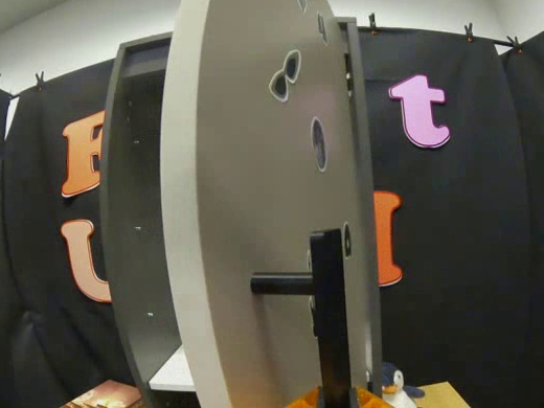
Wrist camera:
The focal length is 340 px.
far object the spot at pixel <530, 320> vs the spot at pixel <125, 201>: The spot at pixel <530, 320>.
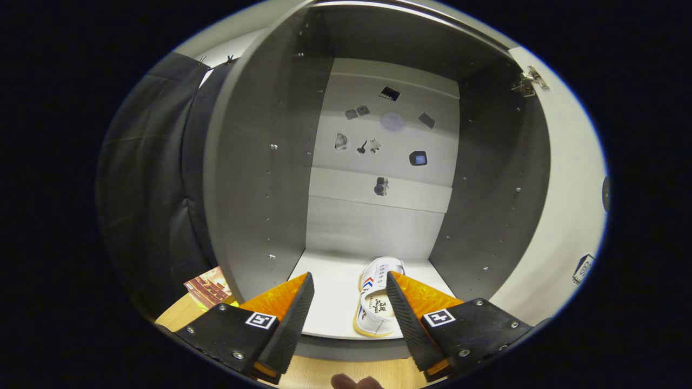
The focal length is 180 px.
far object the spot at pixel <260, 255> vs the spot at pixel <259, 310>: The spot at pixel <260, 255>.
